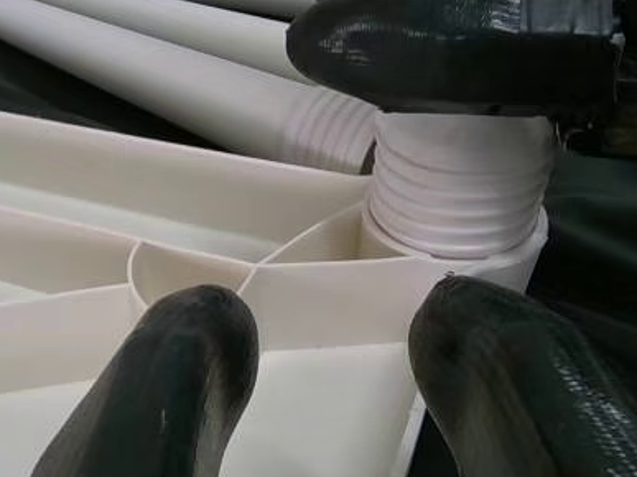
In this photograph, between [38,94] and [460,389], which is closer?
[460,389]

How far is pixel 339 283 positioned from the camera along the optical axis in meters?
0.166

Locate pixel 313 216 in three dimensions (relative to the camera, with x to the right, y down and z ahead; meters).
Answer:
(-0.002, -0.007, 0.204)

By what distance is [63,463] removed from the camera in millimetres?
59

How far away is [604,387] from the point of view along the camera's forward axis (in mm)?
65

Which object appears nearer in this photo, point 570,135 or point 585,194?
point 570,135

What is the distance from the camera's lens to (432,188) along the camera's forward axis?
16.8 centimetres

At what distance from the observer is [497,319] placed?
0.079 metres

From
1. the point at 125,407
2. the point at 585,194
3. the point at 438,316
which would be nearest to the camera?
the point at 125,407

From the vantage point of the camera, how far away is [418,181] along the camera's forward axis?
17.0 centimetres

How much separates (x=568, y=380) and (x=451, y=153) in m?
0.101

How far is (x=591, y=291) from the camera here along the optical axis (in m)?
0.196

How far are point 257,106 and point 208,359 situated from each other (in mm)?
176

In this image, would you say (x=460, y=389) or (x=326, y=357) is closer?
(x=460, y=389)

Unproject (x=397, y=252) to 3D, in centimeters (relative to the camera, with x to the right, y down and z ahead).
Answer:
(2.0, 0.4, 17.6)

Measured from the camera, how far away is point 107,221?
22.8cm

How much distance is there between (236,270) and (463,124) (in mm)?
64

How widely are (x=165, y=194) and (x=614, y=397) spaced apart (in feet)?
0.588

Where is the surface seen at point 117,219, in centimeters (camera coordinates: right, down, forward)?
(-7.0, -0.7, 22.8)

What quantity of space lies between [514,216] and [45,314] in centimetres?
12.2

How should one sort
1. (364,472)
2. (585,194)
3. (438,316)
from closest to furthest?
(438,316), (364,472), (585,194)

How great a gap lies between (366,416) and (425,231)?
0.051 meters

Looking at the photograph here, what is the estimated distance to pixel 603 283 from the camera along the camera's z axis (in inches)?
7.89
